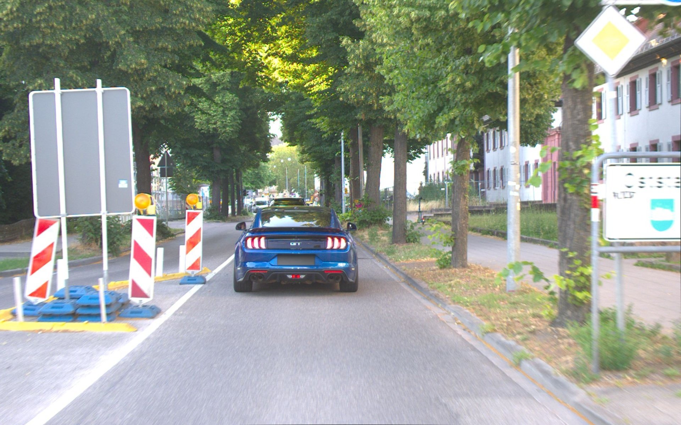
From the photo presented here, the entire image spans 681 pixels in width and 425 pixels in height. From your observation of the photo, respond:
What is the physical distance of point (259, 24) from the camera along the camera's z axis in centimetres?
4799

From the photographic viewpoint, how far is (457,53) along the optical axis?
2070 centimetres

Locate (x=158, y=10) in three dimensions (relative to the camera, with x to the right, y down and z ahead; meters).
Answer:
(-4.88, -5.35, 33.04)

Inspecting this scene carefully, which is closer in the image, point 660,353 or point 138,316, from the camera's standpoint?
point 660,353

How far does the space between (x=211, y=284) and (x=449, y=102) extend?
5.19 meters

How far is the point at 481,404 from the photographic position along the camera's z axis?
350 inches

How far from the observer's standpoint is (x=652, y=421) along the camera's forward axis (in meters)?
8.04

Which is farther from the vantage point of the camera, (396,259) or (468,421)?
(396,259)

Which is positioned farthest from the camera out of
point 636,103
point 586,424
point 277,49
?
point 636,103

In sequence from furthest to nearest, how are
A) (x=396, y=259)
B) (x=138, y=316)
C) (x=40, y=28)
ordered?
(x=40, y=28), (x=396, y=259), (x=138, y=316)

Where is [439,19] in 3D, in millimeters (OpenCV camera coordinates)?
(1599, -2960, 19176)

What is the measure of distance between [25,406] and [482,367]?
4.03 meters

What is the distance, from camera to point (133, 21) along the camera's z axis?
32.7 m

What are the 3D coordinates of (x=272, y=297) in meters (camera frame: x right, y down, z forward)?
(-0.96, 1.30, 17.89)

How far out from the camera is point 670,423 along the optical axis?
25.3ft

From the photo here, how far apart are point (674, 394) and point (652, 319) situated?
472cm

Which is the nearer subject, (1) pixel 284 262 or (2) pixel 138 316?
(2) pixel 138 316

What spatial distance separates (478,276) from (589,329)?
32.5 ft

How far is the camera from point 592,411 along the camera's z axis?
27.6 ft

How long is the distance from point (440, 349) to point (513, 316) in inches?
88.5

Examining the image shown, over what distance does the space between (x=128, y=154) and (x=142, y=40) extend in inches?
692

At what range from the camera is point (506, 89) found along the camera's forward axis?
20085mm

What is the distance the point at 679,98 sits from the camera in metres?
49.6
